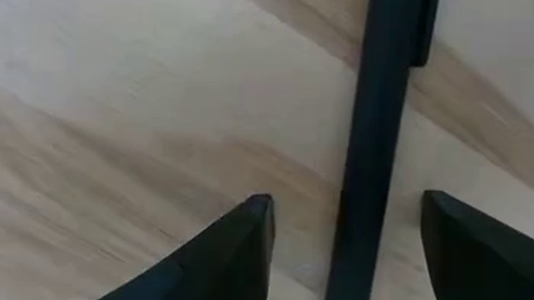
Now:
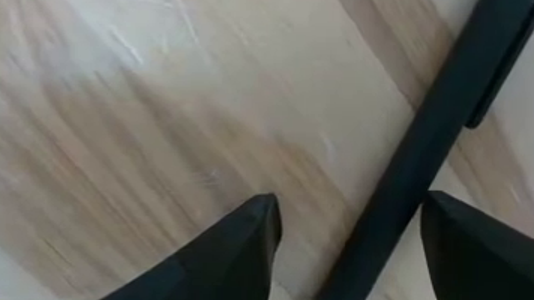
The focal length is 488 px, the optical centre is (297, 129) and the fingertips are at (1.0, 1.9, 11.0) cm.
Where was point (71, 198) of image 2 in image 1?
[71, 257]
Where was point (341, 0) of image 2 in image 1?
out of view
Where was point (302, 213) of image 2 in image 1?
[282, 202]
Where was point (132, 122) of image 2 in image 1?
[96, 172]
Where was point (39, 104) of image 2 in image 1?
[12, 184]
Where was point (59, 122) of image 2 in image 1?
[35, 194]
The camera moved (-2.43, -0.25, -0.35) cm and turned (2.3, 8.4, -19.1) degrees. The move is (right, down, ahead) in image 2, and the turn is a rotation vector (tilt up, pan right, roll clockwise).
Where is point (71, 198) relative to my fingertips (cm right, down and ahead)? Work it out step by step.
Same point in image 1: (71, 257)
Lens distortion: small
Without the rotation = (71, 257) rotated by (-2.3, -8.4, 19.1) degrees = (-61, 188)
Shift in x = -61 − 71 = -132 px
Pixels from centre = -61 − 297 = -358 px
Depth = (focal length × move right − pixels from centre × move ahead) / shift = (488 × (-2.43) − (-358) × (-0.35)) / (-132) = (-1185.84 − 125.3) / (-132) = -1311.14 / (-132) = 9.9 cm
Right of the camera = (x − centre x) × depth / focal length = (71 − 297) × 9.9 / 488 = -4.6 cm
Down from the camera = (y − centre y) × depth / focal length = (198 − 129) × 9.9 / 488 = 1.4 cm
From the fingertips = (right, down, depth) − fingertips = (-4.6, 1.4, 9.9) − (1.0, 1.9, 11.0) = (-5.6, -0.5, -1.1) cm
Is that point where the fingertips would close? no
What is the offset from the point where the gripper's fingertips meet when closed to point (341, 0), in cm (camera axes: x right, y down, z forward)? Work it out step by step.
Same point in image 1: out of view, so can't triangulate
Depth by eye ≈ 9.5 cm
Right of the camera = (x − centre x) × depth / focal length = (341 − 297) × 9.5 / 488 = 0.9 cm
Down from the camera = (y − centre y) × depth / focal length = (0 − 129) × 9.5 / 488 = -2.5 cm
From the fingertips = (right, down, depth) − fingertips = (0.9, -2.5, 9.5) − (1.0, 1.9, 11.0) = (-0.1, -4.4, -1.5) cm
Is that point where the fingertips would close? no
